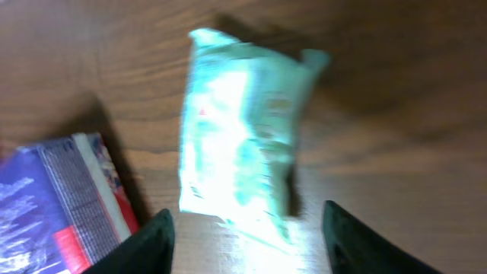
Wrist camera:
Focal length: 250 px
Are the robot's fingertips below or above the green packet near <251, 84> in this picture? below
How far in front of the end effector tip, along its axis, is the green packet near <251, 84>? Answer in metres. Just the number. 0.046
